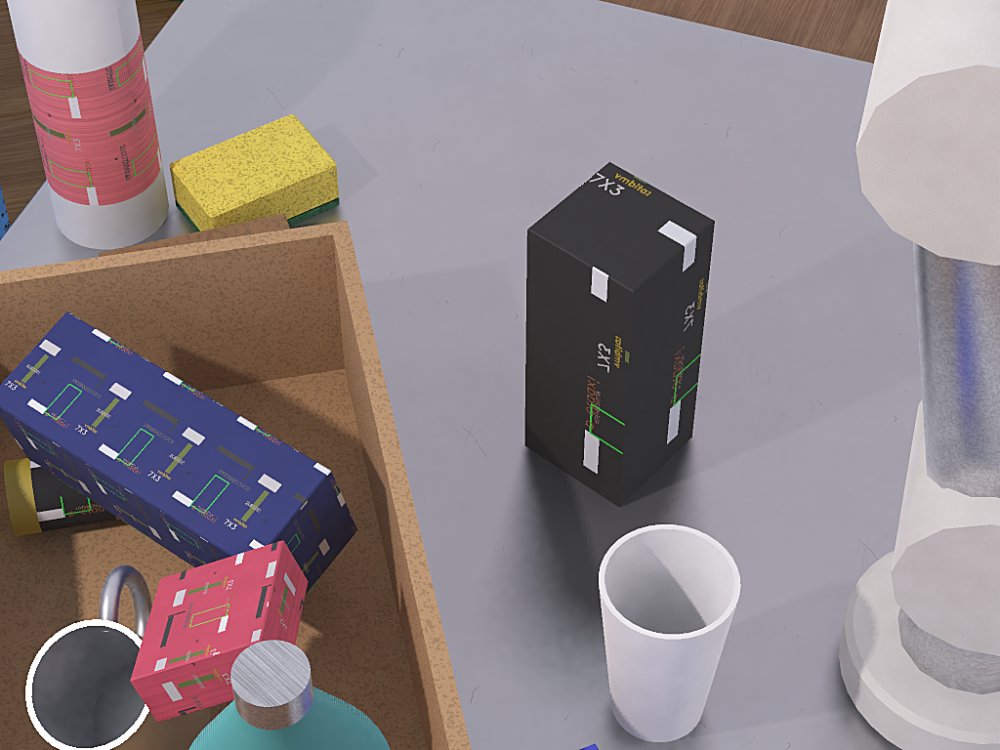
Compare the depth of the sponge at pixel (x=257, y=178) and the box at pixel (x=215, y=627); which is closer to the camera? The box
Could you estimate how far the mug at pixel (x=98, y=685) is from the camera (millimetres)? 1107 mm
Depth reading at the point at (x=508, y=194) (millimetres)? 1405 mm
